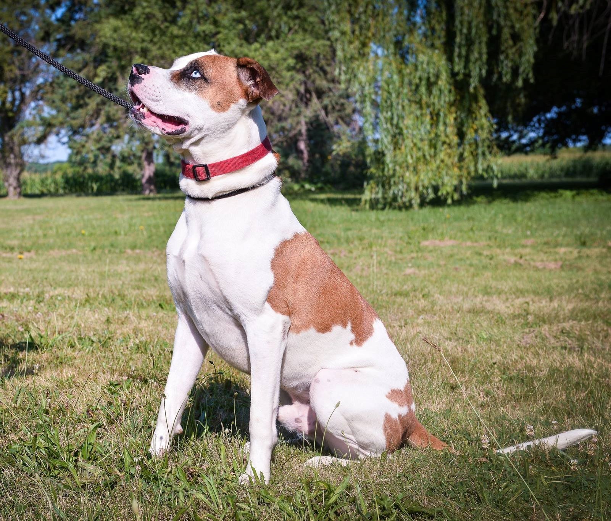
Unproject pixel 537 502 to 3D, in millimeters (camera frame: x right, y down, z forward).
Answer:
(870, 905, 2094)

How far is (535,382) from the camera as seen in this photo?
3865 millimetres

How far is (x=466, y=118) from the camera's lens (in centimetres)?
1511

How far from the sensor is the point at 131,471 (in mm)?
2342

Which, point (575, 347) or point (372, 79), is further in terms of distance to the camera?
point (372, 79)

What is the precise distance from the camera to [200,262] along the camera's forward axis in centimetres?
245

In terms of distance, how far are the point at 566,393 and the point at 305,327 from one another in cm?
213

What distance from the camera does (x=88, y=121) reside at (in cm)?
2583

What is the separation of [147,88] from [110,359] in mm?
2082

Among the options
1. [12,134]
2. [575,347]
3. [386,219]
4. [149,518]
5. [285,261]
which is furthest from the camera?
[12,134]

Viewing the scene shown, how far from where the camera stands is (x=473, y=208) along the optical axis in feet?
51.3

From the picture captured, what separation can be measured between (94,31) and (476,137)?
2084cm

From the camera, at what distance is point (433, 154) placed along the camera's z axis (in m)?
14.8

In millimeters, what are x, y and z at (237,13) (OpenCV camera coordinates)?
(-2652, -9647, 21828)

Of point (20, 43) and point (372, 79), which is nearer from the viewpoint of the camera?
point (20, 43)

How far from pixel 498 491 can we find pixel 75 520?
1.62 meters

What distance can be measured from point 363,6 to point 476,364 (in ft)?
40.1

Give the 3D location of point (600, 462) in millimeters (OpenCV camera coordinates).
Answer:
(1281, 877, 2428)

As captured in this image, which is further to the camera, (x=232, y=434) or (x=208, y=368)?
(x=208, y=368)

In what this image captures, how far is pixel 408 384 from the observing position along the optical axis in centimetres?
280

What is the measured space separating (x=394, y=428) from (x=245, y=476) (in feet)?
2.36

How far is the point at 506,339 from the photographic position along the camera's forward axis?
483 centimetres

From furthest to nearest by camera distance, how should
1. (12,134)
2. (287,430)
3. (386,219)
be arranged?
(12,134), (386,219), (287,430)
